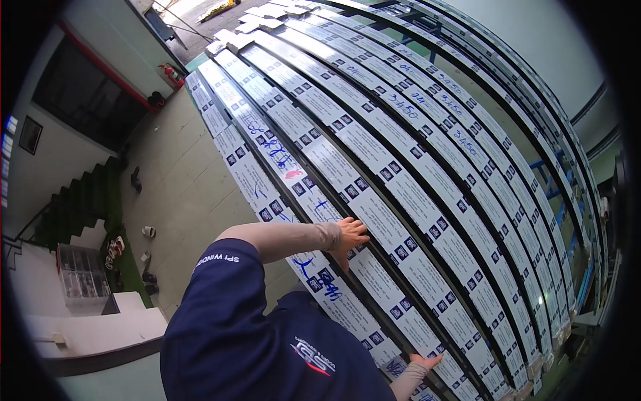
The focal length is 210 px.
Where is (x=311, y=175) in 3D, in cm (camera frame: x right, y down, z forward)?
(-0.8, -8.7, 66.7)

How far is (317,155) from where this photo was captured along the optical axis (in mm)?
683

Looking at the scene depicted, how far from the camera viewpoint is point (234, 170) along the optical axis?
26.08 inches

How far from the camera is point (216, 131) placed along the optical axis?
30.77 inches

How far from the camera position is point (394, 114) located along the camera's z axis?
2.250 ft

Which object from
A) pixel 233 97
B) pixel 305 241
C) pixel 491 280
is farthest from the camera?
pixel 233 97

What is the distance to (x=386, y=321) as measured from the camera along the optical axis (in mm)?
518

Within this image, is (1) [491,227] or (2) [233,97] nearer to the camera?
(1) [491,227]

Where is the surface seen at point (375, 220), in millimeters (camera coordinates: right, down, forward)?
(188, 55, 611)

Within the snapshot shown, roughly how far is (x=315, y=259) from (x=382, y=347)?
0.34 meters

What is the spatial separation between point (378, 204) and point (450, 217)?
26.3 cm

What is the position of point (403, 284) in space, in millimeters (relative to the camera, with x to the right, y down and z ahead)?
(275, 252, 555)

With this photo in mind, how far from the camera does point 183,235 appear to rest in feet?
5.73

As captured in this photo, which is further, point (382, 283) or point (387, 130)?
point (387, 130)

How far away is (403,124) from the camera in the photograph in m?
0.67

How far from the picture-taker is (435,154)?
2.064ft

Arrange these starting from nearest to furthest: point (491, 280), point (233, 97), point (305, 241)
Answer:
point (305, 241) < point (491, 280) < point (233, 97)

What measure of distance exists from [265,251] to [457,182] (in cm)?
66.5

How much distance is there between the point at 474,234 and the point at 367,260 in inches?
16.06

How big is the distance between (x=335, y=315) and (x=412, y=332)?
275mm

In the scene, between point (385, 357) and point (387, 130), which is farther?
point (387, 130)

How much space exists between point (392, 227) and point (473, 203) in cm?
33.9

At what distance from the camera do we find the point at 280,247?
1.233 ft
